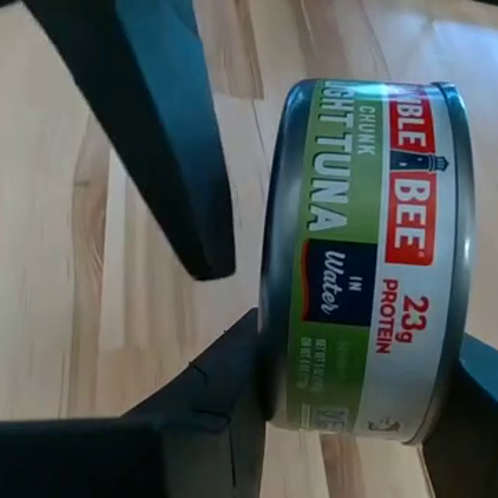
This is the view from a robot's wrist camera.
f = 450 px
**Question:** Let me know whether the tin seen at (367, 253) exceeds 2.5 inches in width. True or false?
**Answer:** false

**Question:** What is the longest measurement of the tin seen at (367, 253) in inches? Digits only.
**Answer:** 2.7

**Question:** Camera-to-tin seen at (367, 253) range in inches? Digits only.
**Answer:** 2.8

